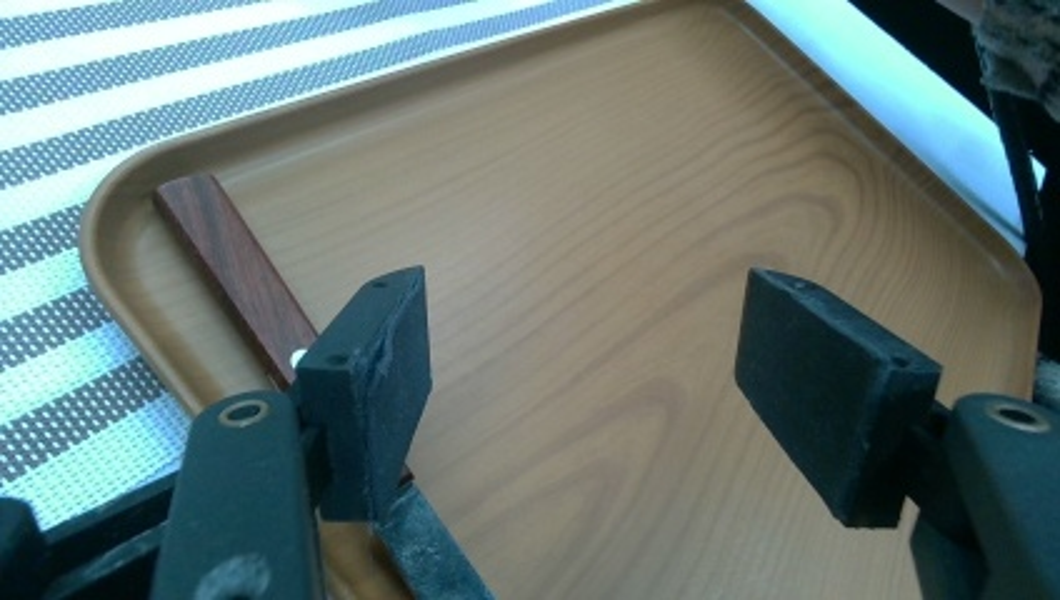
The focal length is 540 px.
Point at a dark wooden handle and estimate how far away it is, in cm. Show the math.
Pixel: (193, 203)
Endpoints: (216, 291), (266, 258)
Size in the image = √((266 - 216)² + (291 - 258)²) = 60 px
Physical size ≈ 1.4 cm
Depth = focal length · physical size / size in the image = 540 · 1.4 / 60 = 12.6 cm
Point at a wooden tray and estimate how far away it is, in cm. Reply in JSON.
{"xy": [628, 156], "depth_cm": 23.4}
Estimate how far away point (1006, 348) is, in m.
0.276
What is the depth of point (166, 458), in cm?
12.0
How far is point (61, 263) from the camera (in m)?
0.131
